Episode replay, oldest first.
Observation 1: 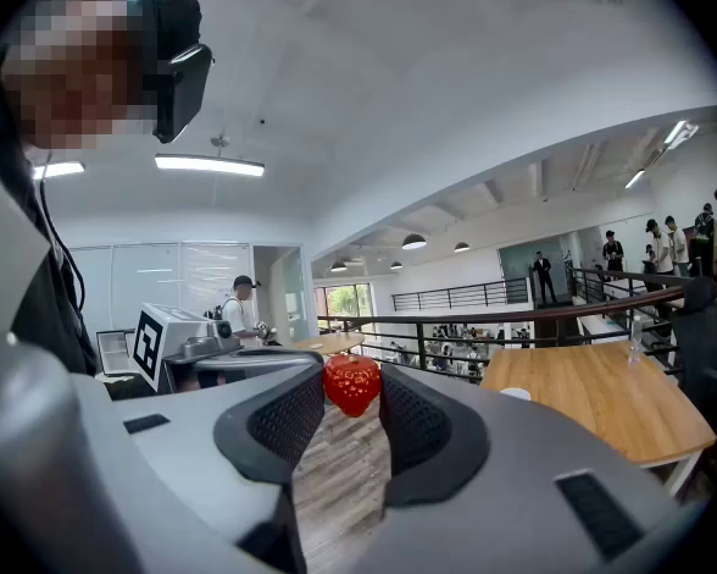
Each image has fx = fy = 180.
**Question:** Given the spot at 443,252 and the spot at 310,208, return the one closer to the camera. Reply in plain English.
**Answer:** The spot at 310,208 sits closer.

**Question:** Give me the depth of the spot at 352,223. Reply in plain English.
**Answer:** Around 2.49m.

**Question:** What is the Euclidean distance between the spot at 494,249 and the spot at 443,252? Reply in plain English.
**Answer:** I get 1.94m.

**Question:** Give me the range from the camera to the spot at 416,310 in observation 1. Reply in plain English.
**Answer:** Around 8.35m.

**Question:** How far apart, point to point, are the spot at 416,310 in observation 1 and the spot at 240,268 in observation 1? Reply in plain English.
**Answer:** Roughly 7.45m in a straight line.

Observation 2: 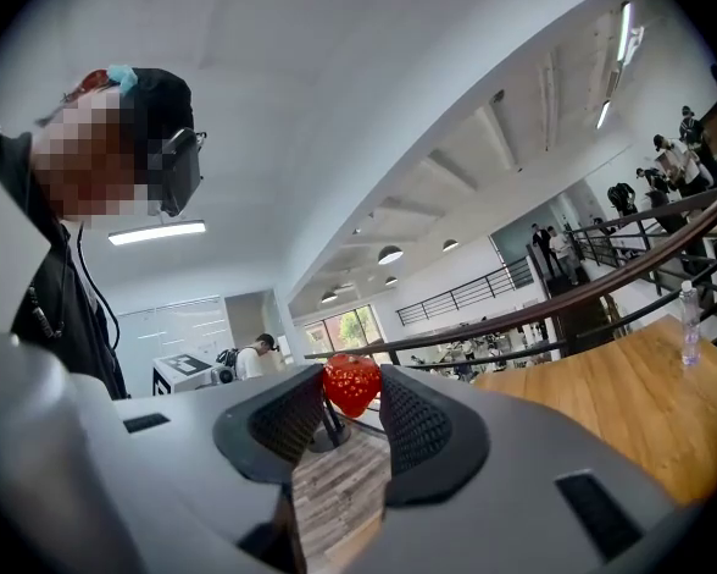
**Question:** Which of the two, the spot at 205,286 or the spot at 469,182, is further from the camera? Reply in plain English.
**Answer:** The more distant is the spot at 469,182.

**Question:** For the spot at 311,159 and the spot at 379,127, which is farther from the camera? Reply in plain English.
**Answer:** I'd go with the spot at 311,159.

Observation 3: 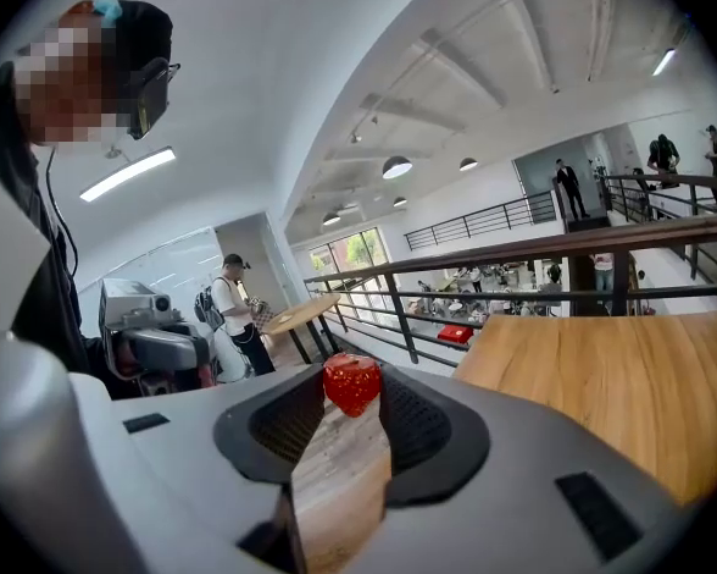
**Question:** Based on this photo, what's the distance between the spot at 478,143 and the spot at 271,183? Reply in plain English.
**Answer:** roughly 5.67m

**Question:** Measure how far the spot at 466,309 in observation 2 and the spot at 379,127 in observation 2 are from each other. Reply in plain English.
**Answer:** Close to 6.71m.

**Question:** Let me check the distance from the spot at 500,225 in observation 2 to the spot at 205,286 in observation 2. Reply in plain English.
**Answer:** Straight line: 7.58m.

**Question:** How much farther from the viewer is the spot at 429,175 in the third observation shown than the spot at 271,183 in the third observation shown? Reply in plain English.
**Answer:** 3.11m.

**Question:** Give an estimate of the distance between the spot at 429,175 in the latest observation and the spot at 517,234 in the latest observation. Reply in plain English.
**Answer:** Best guess: 3.59m.

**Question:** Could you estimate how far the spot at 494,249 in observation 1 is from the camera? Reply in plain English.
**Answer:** About 5.62m from the camera.

